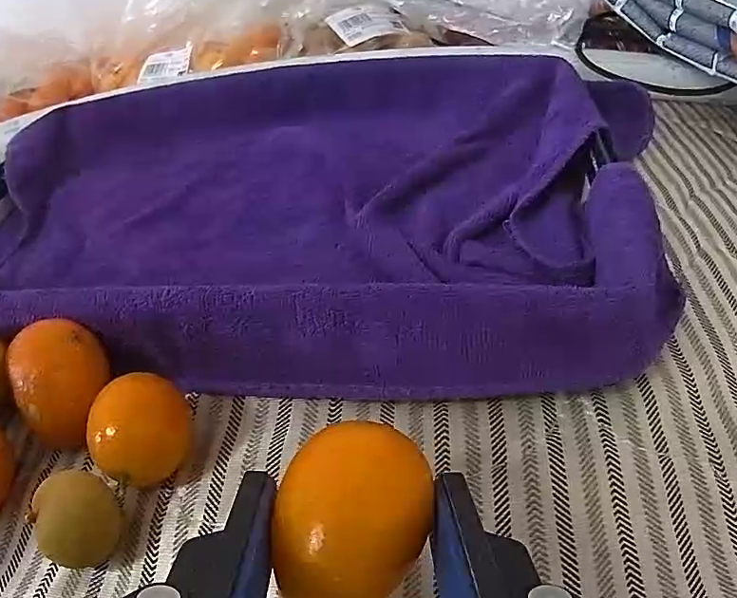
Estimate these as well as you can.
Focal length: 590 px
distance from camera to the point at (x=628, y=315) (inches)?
5.8 in.

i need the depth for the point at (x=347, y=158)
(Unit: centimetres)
27.5 cm.

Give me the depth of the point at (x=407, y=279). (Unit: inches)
7.9 in.

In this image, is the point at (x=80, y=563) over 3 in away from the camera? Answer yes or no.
Yes.

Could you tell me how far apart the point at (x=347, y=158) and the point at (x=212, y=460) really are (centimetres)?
16.3 cm.

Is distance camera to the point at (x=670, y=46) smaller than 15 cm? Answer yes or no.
No.

